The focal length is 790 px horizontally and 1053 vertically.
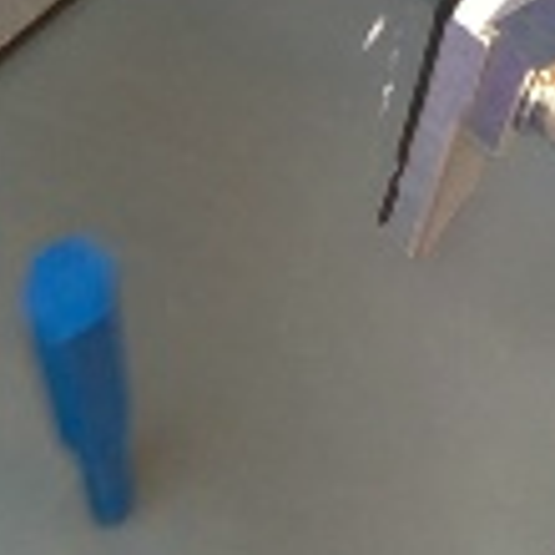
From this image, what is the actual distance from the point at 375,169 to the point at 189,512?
13.4cm

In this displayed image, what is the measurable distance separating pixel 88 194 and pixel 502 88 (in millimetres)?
238

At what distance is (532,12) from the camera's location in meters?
0.10

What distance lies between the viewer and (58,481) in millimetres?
270

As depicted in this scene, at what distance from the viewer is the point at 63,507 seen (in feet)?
0.87

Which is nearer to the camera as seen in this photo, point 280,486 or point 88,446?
point 88,446

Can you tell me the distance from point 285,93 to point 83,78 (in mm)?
91

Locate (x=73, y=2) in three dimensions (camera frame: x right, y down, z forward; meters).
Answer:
(-0.099, -0.100, 0.369)

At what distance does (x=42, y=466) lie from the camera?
27.2 cm

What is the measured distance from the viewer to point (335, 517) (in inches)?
10.65

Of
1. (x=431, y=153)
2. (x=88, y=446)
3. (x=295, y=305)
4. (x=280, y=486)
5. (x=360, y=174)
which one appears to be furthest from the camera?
(x=360, y=174)

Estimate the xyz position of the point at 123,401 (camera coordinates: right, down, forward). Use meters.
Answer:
(-0.043, 0.026, 0.221)

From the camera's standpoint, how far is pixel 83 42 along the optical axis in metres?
0.36

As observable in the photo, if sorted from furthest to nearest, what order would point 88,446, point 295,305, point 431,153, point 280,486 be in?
point 295,305 > point 280,486 > point 88,446 > point 431,153

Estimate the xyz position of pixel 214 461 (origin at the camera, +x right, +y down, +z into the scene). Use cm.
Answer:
(-2.2, 4.7, 27.6)

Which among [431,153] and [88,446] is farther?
[88,446]

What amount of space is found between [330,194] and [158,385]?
3.70 inches

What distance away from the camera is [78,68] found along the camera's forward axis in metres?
0.35

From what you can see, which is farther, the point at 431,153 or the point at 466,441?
the point at 466,441

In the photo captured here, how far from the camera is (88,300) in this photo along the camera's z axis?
0.600ft

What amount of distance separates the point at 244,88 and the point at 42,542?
0.555 feet

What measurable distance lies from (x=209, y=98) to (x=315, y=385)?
113 mm

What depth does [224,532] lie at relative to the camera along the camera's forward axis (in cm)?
26.6
